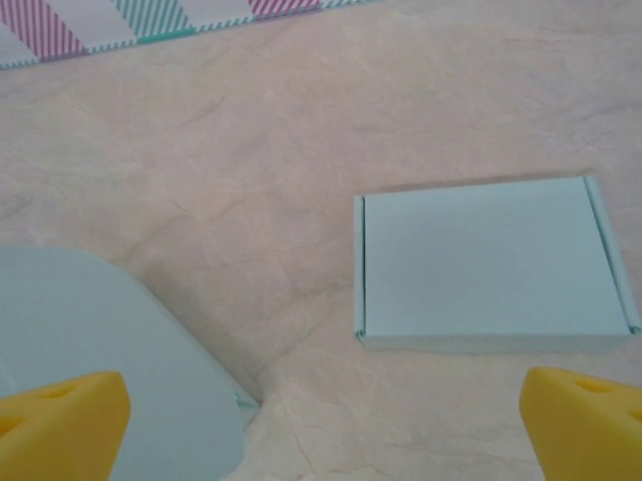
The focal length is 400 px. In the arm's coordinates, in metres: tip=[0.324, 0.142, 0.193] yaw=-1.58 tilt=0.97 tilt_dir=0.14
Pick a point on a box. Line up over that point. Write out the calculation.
Box: pixel (498, 268)
Going straight down, the gripper lands at: (383, 428)
Gap right in the picture ≈ 0.079 m
Gap up in the picture ≈ 0.084 m
Picture right, in the arm's axes = (cos(yaw), sin(yaw)) = (cos(-1.58), sin(-1.58)) = (-0.009, -1.000)
Picture up, in the arm's axes = (-sin(yaw), cos(yaw)) = (1.000, -0.009)
Move = gap right × picture right + gap up × picture up = 0.079 × (-0.009, -1.000) + 0.084 × (1.000, -0.009) = (0.083, -0.080) m
Goal = tip + move = (0.324, 0.142) + (0.083, -0.080) = (0.407, 0.062) m
Length of the move = √(0.083² + (-0.080)²) = 0.115 m
Lined up before the move (within 0.02 m)? 0.115 ≥ 0.02, so no
